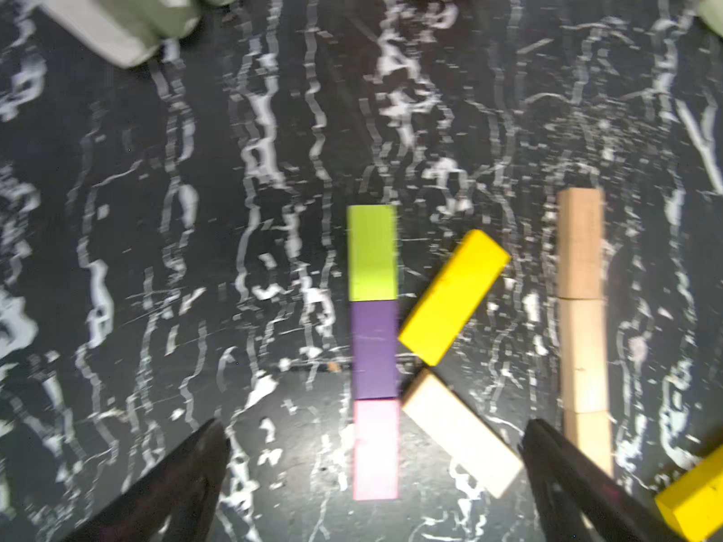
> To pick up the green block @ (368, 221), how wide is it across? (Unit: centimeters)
3 cm
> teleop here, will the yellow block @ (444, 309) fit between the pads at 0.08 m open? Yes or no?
yes
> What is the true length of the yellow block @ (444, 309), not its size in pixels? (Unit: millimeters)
90 mm
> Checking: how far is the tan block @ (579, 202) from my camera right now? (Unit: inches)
9 in
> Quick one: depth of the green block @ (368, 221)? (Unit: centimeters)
20 cm
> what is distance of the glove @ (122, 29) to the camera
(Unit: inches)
8 in
